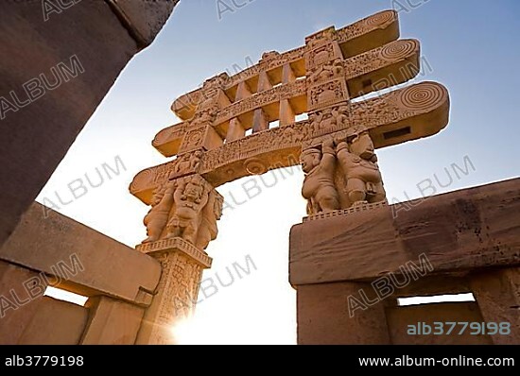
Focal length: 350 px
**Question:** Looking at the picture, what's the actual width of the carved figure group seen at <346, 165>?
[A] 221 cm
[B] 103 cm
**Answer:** [B]

